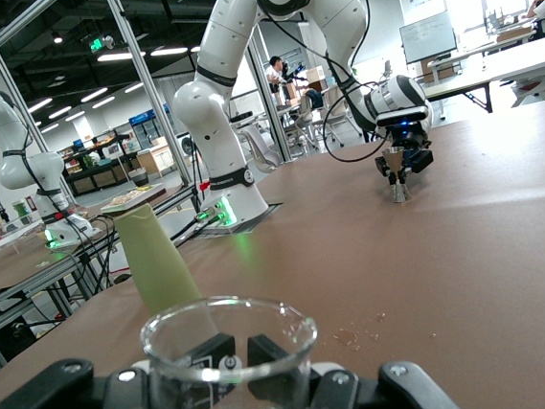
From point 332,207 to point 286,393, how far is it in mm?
849

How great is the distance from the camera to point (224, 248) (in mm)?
909

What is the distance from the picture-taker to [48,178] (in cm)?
152.6

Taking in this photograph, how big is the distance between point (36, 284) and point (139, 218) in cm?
112.8

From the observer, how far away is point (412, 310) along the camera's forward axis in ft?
1.567

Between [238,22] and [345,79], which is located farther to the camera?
[345,79]

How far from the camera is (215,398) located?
0.095 metres

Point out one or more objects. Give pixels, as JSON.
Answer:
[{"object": "clear glass beaker", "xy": [227, 367]}]

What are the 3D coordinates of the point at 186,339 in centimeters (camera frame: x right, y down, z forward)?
(-3.2, 5.0, 13.6)

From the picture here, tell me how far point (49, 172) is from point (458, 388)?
1.652 metres

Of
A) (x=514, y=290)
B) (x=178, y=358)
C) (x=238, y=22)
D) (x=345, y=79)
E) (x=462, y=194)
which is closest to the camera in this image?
(x=178, y=358)

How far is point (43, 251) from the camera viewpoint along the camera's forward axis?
5.286 feet

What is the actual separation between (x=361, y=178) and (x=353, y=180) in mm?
22

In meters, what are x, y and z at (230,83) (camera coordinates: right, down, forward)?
(-0.112, -0.321, 0.988)

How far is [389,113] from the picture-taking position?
0.928 metres

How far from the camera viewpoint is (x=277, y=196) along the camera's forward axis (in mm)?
1201

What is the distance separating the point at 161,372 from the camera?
0.099m

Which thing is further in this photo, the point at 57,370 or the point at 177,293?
the point at 177,293
